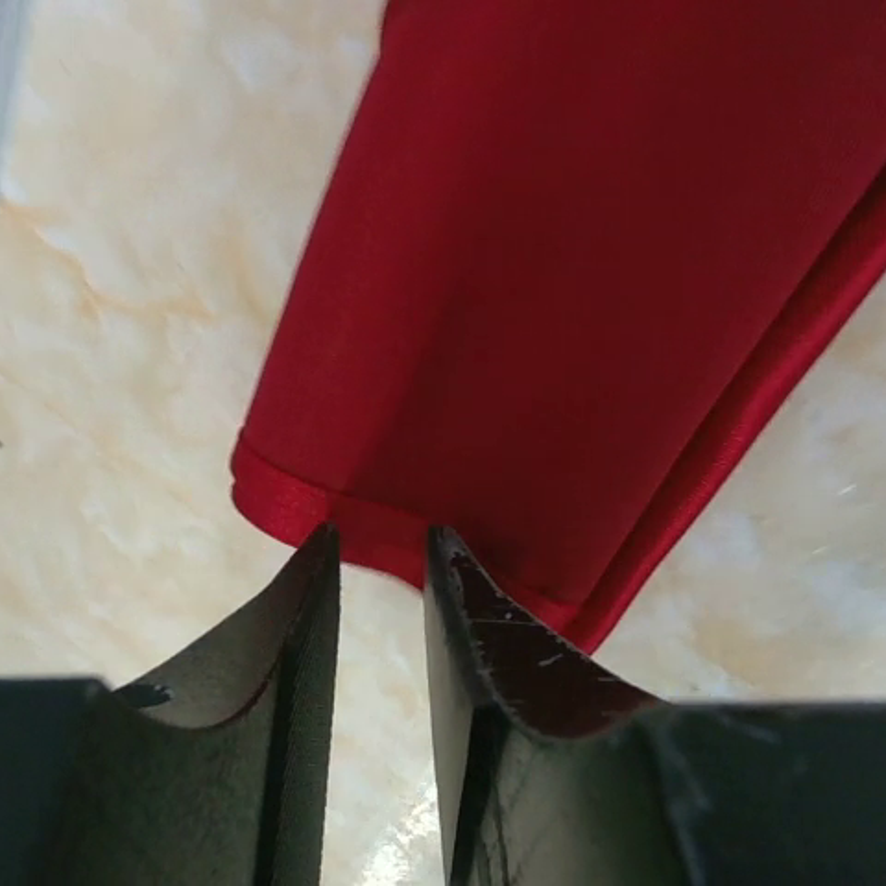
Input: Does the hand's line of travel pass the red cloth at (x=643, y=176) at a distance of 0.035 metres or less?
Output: No
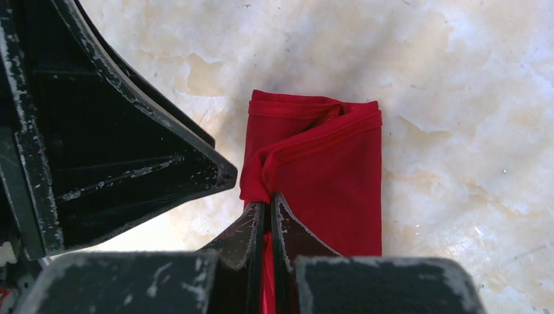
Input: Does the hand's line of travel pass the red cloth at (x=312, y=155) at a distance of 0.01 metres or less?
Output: No
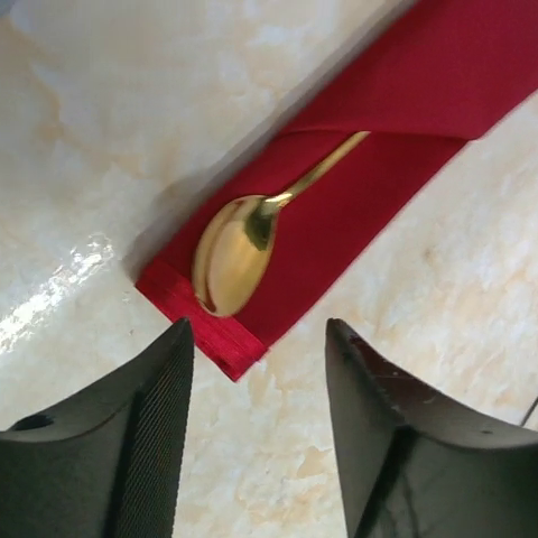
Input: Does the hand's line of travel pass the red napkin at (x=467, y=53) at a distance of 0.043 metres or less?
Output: No
